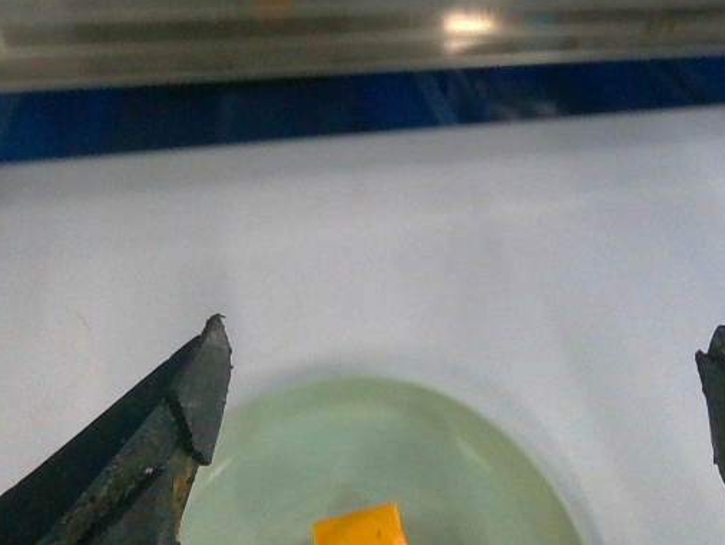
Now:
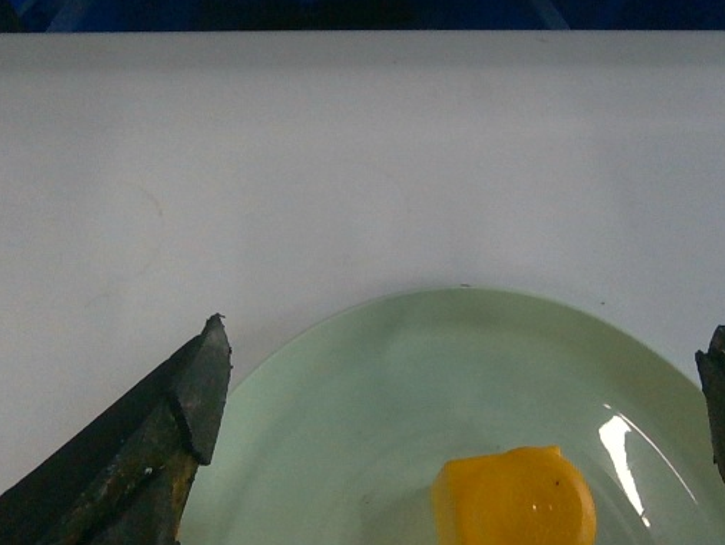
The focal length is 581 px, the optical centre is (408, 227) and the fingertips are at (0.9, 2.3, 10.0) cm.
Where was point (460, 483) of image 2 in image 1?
[322, 539]
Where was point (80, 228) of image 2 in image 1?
[19, 349]
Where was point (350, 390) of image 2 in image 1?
[249, 468]
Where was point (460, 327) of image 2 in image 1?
[335, 410]
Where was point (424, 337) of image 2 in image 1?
[306, 420]
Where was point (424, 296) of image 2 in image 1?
[305, 388]
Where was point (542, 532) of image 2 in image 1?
out of view
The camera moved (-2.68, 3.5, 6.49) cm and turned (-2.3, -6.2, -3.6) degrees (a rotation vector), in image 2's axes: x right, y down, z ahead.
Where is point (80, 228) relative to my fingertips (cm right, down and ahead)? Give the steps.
Match in image 1: (19, 349)
Lens distortion: small
With the camera's turn undone = (19, 349) rotated by (2.3, 6.2, 3.6) degrees = (101, 297)
Shift in y = 297 - 228 = 69 px
Pixels from centre = 297 - 227 = 70 px
Depth = (focal length × move down - pixels from centre × move ahead) / shift = (581 × 3.5 - 70 × 6.49) / 69 = (2033.5 - 454.3) / 69 = 1579.2 / 69 = 22.9 cm
Right of the camera = (x - centre x) × depth / focal length = (80 - 408) × 22.9 / 581 = -12.9 cm
Down from the camera = (y - centre y) × depth / focal length = (228 - 227) × 22.9 / 581 = 0.0 cm
Offset = (right, down, depth) - fingertips = (-12.9, 0.0, 22.9) - (0.9, 2.3, 10.0) = (-13.8, -2.3, 12.9) cm
Between the fingers? no
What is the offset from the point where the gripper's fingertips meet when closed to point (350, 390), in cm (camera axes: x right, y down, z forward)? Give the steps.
Match in image 1: (249, 468)
Lens distortion: small
With the camera's turn undone = (249, 468) rotated by (2.3, 6.2, 3.6) degrees = (303, 428)
Shift in x = 303 - 350 = -47 px
Pixels from centre = 303 - 408 = -105 px
Depth = (focal length × move right - pixels from centre × move ahead) / shift = (581 × (-2.68) - (-105) × 6.49) / (-47) = (-1557.08 - (-681.45)) / (-47) = -875.63 / (-47) = 18.6 cm
Right of the camera = (x - centre x) × depth / focal length = (350 - 408) × 18.6 / 581 = -1.9 cm
Down from the camera = (y - centre y) × depth / focal length = (390 - 227) × 18.6 / 581 = 5.2 cm
Offset = (right, down, depth) - fingertips = (-1.9, 5.2, 18.6) - (0.9, 2.3, 10.0) = (-2.8, 2.9, 8.6) cm
Between the fingers? no
